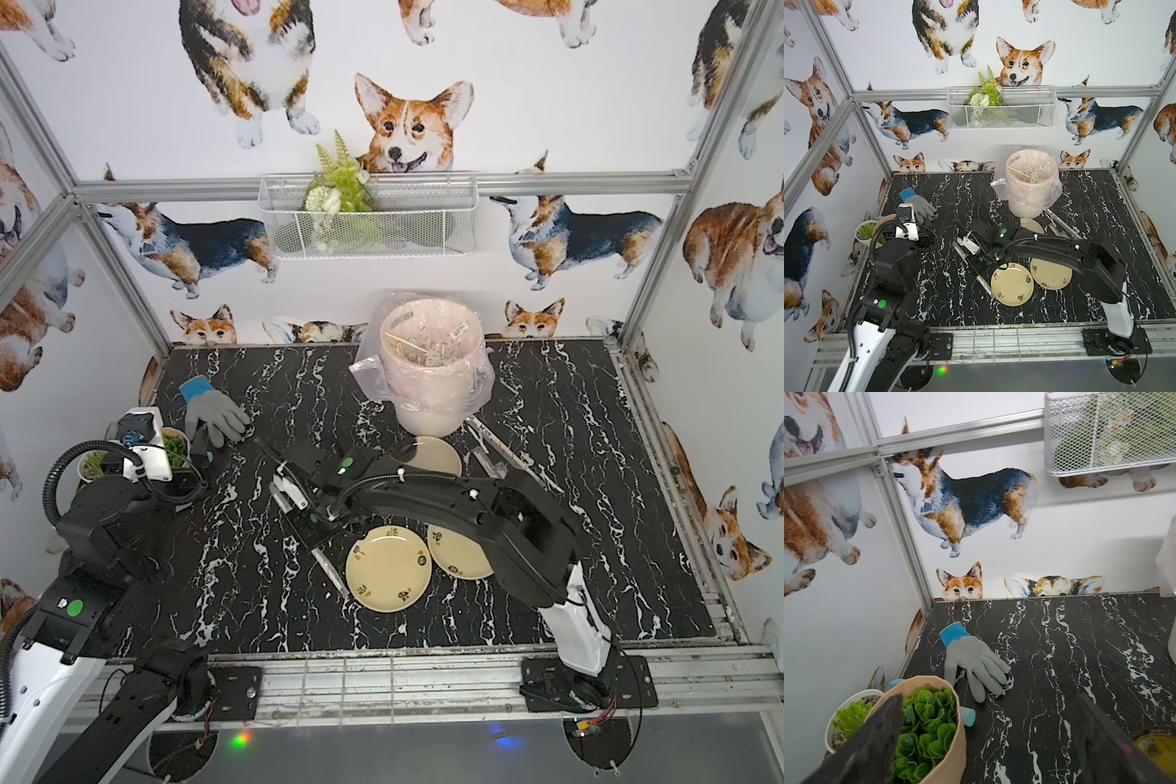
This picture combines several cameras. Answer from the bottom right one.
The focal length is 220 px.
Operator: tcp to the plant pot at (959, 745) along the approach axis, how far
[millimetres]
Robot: I'd say 99 mm.
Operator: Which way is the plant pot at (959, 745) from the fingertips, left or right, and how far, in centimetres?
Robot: My estimate is 3.8 cm to the left.
